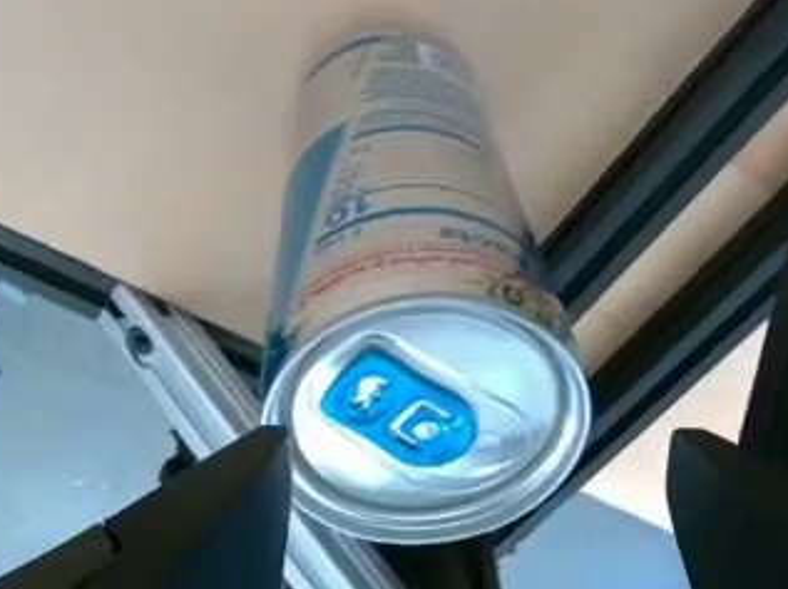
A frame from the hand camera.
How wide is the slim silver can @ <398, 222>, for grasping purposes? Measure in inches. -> 2 inches
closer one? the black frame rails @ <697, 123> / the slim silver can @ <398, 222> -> The slim silver can
